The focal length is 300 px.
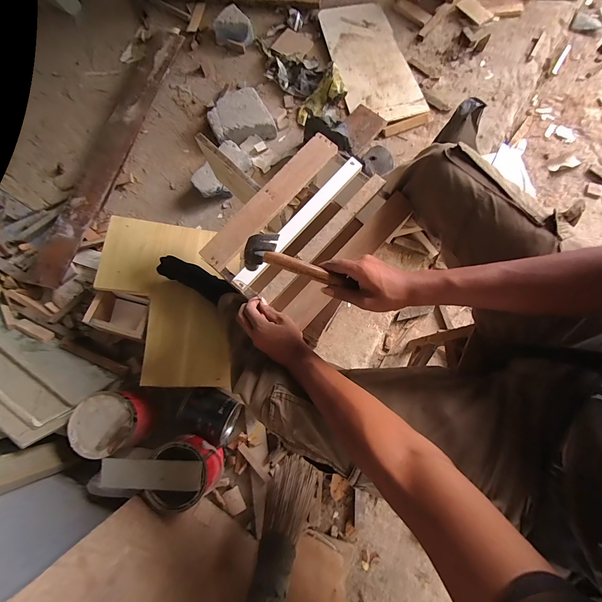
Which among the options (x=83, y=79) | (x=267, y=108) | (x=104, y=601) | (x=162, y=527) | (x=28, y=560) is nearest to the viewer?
(x=104, y=601)

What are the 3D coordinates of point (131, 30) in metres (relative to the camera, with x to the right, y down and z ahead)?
(-0.695, -1.109, 1.213)

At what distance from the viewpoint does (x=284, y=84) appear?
108.4 cm

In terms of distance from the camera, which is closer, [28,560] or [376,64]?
[28,560]

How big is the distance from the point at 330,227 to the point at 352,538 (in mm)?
835

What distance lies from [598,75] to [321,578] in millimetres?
1832

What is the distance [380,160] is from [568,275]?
0.786m

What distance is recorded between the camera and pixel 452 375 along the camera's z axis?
18.17 inches

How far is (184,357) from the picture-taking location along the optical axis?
797 mm

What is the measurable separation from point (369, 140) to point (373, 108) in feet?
0.488

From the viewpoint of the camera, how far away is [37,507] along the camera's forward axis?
0.632m

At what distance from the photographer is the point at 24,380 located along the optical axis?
0.777m

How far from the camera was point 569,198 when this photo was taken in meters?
1.003

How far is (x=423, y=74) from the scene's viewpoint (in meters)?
1.099

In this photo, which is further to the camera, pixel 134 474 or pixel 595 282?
pixel 134 474

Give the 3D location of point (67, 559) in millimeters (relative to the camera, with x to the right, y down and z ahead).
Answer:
(-396, 438, 502)

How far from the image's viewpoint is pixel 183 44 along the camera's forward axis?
1165 millimetres

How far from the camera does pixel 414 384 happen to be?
45.6cm

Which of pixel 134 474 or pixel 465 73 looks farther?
pixel 465 73

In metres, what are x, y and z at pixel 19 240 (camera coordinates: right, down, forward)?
(-0.955, -0.207, 1.006)

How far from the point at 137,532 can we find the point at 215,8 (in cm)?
173.0

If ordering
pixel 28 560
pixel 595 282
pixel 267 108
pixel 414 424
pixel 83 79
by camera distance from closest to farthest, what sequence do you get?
pixel 595 282
pixel 414 424
pixel 28 560
pixel 267 108
pixel 83 79

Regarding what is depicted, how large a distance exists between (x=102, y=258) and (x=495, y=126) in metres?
1.344
